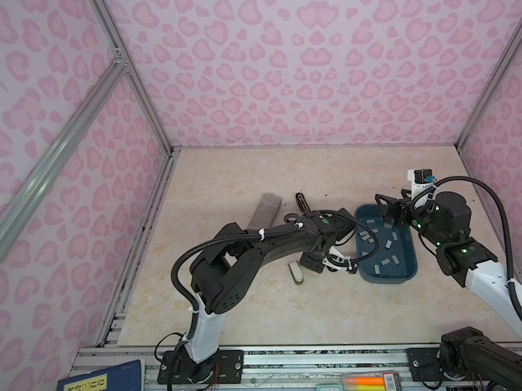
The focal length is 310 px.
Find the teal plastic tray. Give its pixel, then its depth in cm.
(393, 260), 92.2 cm
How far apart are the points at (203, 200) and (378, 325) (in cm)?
68.1
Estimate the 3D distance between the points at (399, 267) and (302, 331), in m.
0.333
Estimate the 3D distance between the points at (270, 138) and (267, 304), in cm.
64.1
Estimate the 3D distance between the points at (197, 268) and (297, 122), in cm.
77.6
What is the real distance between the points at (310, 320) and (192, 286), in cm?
40.5
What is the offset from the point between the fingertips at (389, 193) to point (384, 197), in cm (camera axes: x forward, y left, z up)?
-6.0, 3.0, -0.6
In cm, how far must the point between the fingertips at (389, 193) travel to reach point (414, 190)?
10.7
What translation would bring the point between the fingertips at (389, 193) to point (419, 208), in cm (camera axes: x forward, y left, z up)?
-10.5, -3.9, -2.8
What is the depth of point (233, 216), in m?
1.021
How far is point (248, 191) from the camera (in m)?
1.099
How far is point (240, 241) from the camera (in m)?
0.537
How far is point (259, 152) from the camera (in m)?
1.226
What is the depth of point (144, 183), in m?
1.116
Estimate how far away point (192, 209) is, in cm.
105.5
